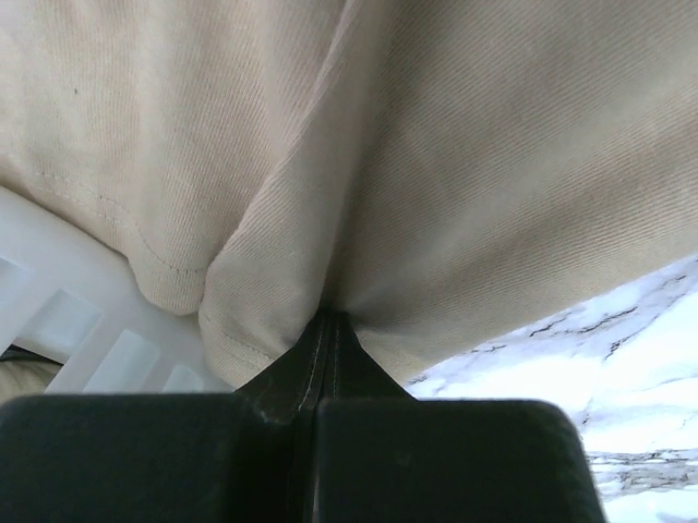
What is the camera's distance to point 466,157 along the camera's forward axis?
3.53 inches

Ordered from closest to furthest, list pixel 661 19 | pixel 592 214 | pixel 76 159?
pixel 661 19 → pixel 592 214 → pixel 76 159

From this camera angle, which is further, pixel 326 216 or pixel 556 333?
pixel 556 333

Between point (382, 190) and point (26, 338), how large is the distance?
0.474 ft

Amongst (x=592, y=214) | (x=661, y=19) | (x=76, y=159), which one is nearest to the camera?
(x=661, y=19)

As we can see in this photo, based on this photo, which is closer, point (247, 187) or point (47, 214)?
point (247, 187)

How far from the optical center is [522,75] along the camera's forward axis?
2.99 inches

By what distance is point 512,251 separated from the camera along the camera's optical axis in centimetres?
10.3

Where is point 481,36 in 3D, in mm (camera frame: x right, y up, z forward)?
(22, 40, 73)

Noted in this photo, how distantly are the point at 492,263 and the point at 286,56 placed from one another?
0.221 ft

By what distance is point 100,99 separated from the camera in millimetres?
103

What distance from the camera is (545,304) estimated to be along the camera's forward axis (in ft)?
0.357

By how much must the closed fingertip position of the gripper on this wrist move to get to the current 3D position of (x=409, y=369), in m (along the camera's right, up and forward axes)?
(0.027, -0.018, 0.001)

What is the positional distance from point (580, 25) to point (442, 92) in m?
0.025

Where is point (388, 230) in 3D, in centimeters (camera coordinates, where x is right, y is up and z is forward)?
(0.9, 0.9, 10.8)

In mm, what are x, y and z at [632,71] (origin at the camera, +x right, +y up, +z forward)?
(47, 33, 71)

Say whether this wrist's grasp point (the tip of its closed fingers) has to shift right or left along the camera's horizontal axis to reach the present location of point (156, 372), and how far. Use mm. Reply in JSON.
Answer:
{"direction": "left", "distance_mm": 56}

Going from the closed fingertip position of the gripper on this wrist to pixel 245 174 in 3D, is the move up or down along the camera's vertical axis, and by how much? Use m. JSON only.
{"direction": "up", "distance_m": 0.042}

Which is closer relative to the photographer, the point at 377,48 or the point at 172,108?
the point at 377,48

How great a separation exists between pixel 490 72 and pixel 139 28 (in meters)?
0.071

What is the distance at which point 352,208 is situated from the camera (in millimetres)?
106

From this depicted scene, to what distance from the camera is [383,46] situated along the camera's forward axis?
0.256 ft

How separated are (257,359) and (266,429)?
10.9 centimetres

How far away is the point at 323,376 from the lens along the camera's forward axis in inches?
3.47

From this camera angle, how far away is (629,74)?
7.1 cm

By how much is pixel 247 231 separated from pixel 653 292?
101 mm

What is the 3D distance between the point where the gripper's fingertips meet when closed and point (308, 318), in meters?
0.022
